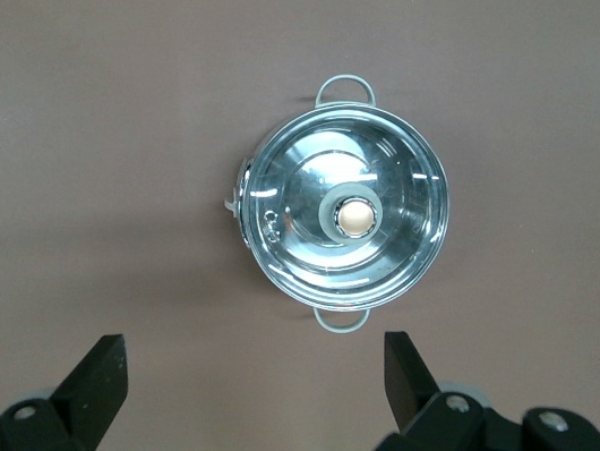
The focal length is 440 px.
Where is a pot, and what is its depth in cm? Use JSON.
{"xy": [339, 204], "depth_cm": 47.3}
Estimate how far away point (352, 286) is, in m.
0.56
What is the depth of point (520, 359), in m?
0.68
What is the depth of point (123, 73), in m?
0.61
